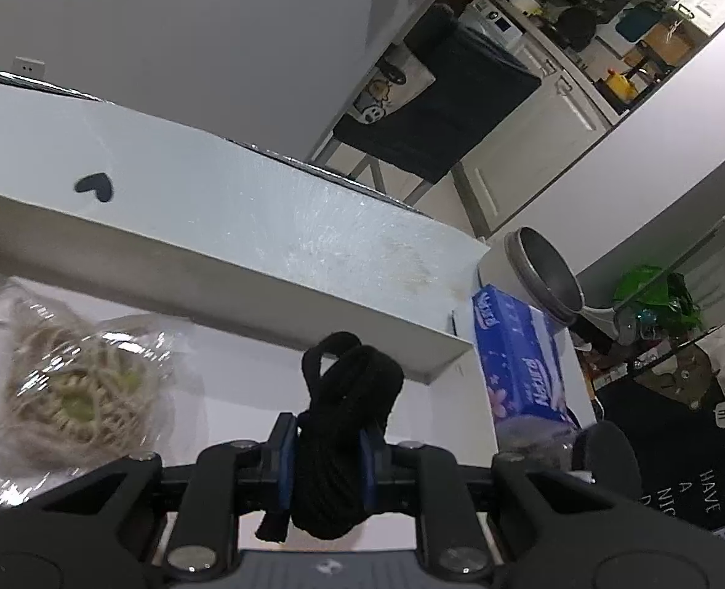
Input: Could you estimate how far the white table seen at 20,133 is from the camera? No need to be exact.
Output: 243 mm
Input: How much distance separates the camera from the white tray seen at 218,263? No need to be exact.
Output: 229 mm
Input: What's the depth of the spot at pixel 188,327 in this frame? No need to be exact.
Output: 249 mm
Input: Give the range difference of the spot at pixel 93,48 relative to the spot at pixel 66,146. No need to be exact.
Output: 488 mm
